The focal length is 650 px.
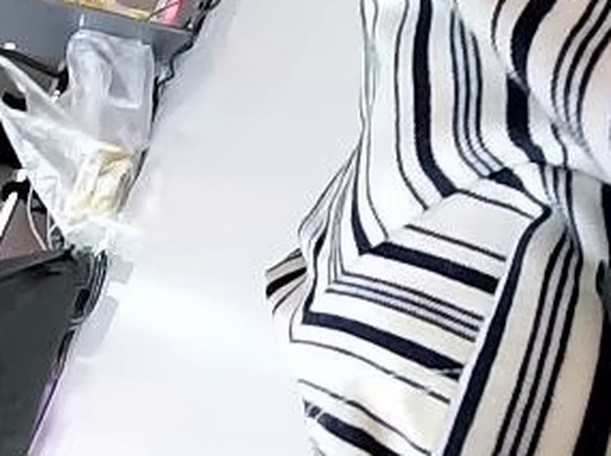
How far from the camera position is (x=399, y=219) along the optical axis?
141mm

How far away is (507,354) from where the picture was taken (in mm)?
91

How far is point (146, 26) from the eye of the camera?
2.660 feet

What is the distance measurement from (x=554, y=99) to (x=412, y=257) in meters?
0.046

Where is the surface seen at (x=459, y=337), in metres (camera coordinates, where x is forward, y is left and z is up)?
(0.122, -0.030, -0.021)

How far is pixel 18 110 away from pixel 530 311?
0.807 meters

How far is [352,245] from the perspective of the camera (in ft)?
0.494

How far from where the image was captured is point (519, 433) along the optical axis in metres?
0.084

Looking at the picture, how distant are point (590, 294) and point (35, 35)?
2.913 ft

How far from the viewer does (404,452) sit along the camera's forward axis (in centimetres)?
12.8

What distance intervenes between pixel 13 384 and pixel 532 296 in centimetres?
7.1

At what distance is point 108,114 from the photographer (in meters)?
0.844

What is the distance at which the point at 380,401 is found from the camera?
5.27 inches

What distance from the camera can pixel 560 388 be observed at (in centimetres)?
8.5

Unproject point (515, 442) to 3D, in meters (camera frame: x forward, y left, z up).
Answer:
(0.084, -0.028, -0.029)

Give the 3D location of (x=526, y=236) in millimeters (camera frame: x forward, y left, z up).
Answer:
(105, -37, -1)

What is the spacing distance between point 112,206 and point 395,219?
2.431ft

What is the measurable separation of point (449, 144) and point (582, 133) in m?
0.035
